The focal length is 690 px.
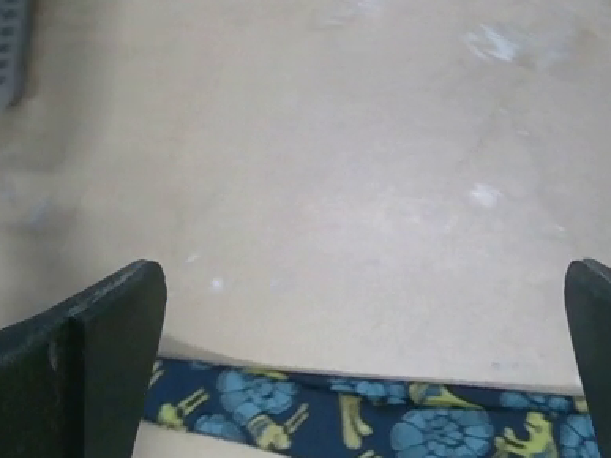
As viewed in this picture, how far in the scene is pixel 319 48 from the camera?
1.073 ft

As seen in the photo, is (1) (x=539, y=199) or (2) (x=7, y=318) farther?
(2) (x=7, y=318)

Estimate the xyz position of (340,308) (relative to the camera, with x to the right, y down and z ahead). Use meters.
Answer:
(0.017, 0.036, 0.317)

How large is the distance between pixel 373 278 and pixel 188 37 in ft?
0.570

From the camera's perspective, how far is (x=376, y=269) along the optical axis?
1.003ft

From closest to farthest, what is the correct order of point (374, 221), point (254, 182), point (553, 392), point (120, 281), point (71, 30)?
point (120, 281) → point (553, 392) → point (374, 221) → point (254, 182) → point (71, 30)

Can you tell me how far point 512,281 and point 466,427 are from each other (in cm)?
6.1

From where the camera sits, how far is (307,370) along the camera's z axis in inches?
12.87

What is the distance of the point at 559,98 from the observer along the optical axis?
0.260 m

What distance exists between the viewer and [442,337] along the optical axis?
286 mm

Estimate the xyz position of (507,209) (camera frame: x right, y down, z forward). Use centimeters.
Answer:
(8.2, -0.8, 27.1)

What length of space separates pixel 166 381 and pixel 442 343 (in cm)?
15.5

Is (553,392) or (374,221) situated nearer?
(553,392)

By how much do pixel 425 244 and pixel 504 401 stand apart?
0.237 ft

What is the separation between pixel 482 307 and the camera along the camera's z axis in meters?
0.276

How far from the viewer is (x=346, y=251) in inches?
12.43

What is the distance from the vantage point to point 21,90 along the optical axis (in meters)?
0.465

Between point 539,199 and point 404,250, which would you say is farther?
point 404,250

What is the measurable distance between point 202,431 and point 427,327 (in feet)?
0.437

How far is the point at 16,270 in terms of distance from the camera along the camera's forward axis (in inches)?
18.15

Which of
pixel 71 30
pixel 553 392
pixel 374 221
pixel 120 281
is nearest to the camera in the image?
pixel 120 281

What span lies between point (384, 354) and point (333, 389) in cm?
3.0

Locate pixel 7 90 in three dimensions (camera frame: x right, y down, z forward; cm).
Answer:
(-19.0, -8.9, 45.3)
